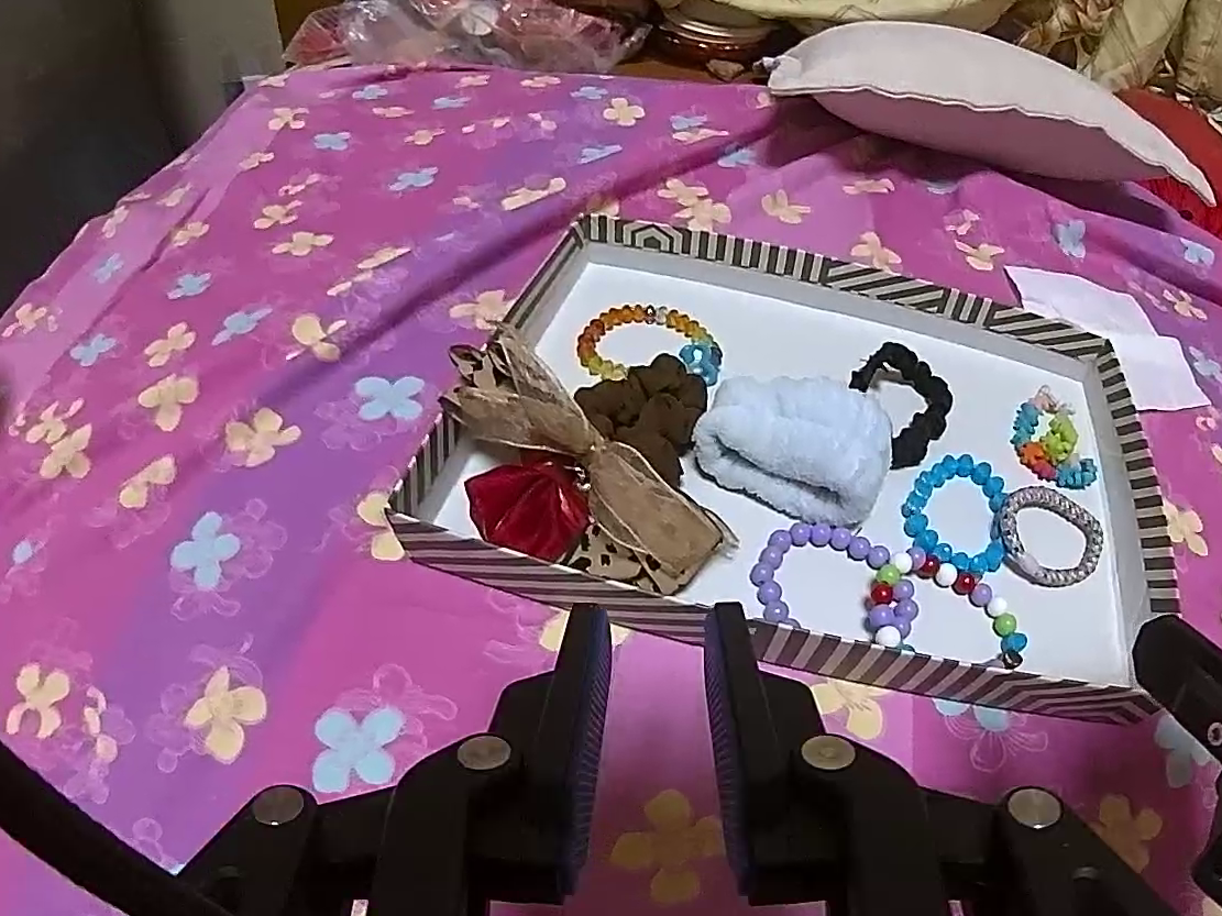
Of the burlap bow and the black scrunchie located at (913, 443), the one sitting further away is the black scrunchie.
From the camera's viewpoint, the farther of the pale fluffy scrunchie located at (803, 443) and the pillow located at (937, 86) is the pillow.
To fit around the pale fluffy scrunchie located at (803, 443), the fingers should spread 8.0 centimetres.
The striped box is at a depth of 22.6 centimetres.
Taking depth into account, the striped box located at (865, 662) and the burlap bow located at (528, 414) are 15.5 centimetres apart.
